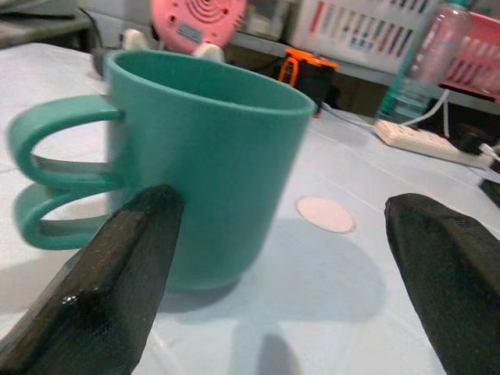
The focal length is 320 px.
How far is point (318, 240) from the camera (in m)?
0.216
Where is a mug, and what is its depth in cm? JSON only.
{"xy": [212, 155], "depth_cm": 10.1}
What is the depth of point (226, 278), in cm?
14.4
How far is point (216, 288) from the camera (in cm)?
15.1
